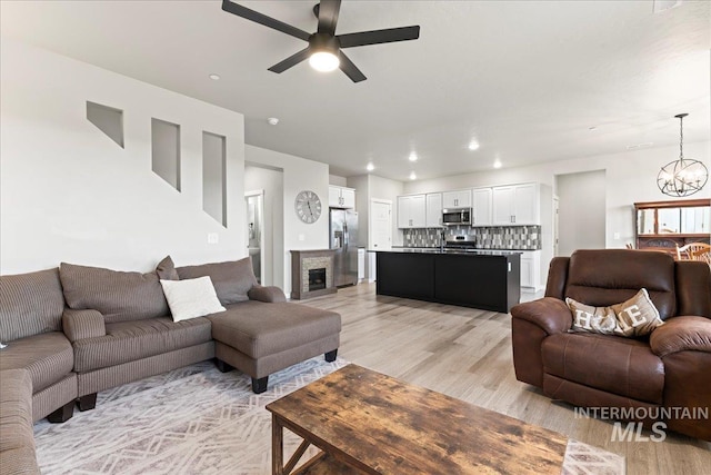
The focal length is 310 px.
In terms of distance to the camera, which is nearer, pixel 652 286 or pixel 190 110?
pixel 652 286

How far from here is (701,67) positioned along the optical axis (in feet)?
9.76

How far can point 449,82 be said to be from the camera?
10.8ft

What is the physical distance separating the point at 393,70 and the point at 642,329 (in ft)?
9.56

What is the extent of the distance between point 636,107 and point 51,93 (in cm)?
633

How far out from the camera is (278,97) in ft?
12.0

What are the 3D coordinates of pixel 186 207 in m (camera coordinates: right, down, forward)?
(-1.99, -0.35, 3.69)

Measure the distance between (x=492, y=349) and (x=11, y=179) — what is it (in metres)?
4.70

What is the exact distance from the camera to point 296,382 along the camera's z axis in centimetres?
264

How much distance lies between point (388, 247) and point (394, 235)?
0.54 m

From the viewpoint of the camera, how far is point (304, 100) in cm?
373

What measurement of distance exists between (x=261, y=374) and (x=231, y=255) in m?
2.12

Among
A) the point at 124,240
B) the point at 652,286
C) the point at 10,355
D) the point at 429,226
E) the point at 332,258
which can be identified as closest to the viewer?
the point at 10,355

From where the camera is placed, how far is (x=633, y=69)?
3018 millimetres

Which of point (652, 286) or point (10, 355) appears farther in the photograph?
point (652, 286)

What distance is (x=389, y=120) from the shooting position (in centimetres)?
439

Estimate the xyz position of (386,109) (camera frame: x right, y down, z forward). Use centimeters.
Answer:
(39, -162, 400)

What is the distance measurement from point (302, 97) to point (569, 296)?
3377mm

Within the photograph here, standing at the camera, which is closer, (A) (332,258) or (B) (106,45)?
(B) (106,45)

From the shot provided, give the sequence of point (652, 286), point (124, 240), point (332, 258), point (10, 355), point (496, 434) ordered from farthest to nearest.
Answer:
point (332, 258), point (124, 240), point (652, 286), point (10, 355), point (496, 434)

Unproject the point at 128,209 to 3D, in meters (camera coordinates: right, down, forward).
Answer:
(-2.35, -0.29, 3.25)

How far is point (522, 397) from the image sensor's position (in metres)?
2.37

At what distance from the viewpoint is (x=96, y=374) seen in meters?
2.20
